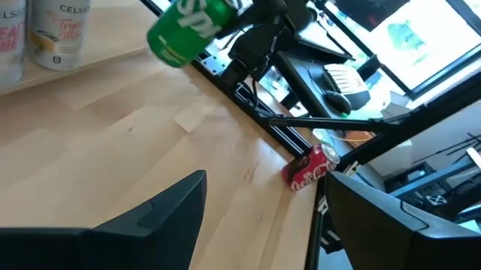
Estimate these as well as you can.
- If the image were wrongly displayed as its mirror image, which way would one look from the green can located at (x=181, y=34) to find the red can located at (x=310, y=167), left or right?
- Left
- If the green can located at (x=181, y=34) is going to bump into the red can located at (x=310, y=167) by moving sideways, it has to move which way in the picture, left or right?
- Right
- Plotting raw top-origin pixel (x, y) centers on a standard y-up chart, which point sits nearer the chart's top, the red can located at (x=310, y=167) or the green can located at (x=181, y=34)?
- The red can
